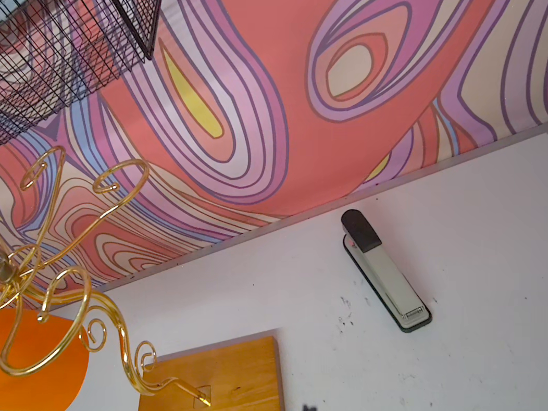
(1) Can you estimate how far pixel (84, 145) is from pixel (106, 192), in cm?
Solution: Around 9.1 centimetres, point to point.
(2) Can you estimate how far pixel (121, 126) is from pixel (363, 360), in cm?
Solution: Around 44.3 centimetres, point to point.
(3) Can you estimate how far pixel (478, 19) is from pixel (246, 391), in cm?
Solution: Around 50.0 centimetres, point to point.
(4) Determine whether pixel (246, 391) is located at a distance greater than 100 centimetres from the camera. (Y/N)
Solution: N.
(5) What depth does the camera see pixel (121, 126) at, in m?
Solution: That's 0.500 metres.
